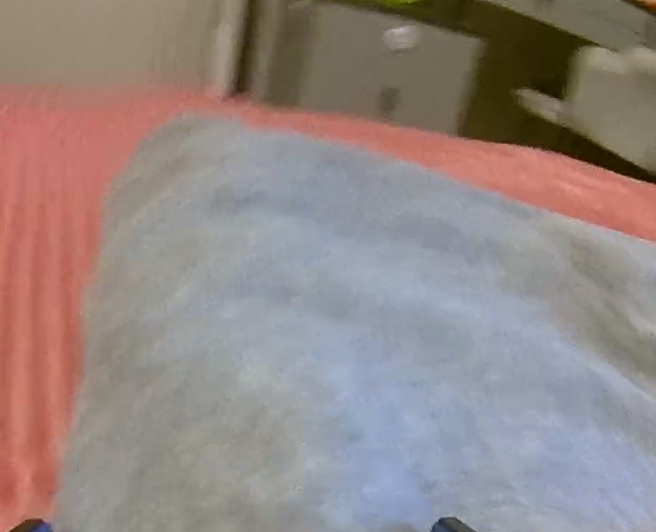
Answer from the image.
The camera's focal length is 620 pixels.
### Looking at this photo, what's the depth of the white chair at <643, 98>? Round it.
Roughly 129 centimeters.

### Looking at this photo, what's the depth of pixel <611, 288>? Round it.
Roughly 27 centimeters.

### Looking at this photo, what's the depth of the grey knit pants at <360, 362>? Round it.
Roughly 19 centimeters.

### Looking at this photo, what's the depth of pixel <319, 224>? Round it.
Roughly 24 centimeters.

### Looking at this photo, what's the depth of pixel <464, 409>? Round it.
Roughly 18 centimeters.

